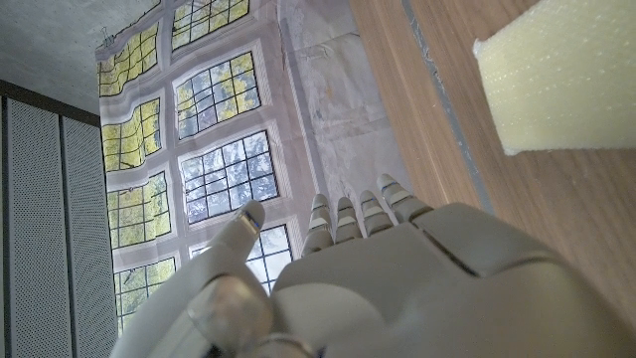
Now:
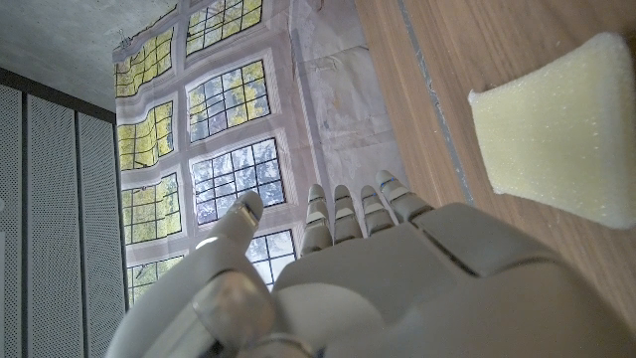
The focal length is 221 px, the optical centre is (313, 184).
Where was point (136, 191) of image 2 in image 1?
[123, 193]
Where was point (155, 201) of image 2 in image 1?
[143, 202]
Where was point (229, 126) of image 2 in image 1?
[218, 121]
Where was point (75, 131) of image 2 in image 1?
[59, 136]
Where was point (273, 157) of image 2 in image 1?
[265, 150]
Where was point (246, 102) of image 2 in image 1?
[236, 96]
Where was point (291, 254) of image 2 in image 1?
[287, 250]
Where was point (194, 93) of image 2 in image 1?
[182, 89]
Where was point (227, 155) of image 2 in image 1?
[217, 151]
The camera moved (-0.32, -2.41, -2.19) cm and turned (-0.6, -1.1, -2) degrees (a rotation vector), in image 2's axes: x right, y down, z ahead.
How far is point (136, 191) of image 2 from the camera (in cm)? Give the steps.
In image 1: (123, 193)
Lens distortion: small
Without the rotation = (123, 193) rotated by (0.6, 1.1, 2) degrees = (130, 184)
Parallax in y = 184 - 191 = -7 px, too small to triangulate
Estimated depth ≈ 72.2 cm
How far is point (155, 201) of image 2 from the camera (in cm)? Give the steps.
In image 1: (143, 202)
Lens distortion: small
Without the rotation = (143, 202) rotated by (0.6, 1.1, 2) degrees = (149, 194)
Parallax in y = 194 - 201 = -7 px, too small to triangulate
Estimated depth ≈ 71.8 cm
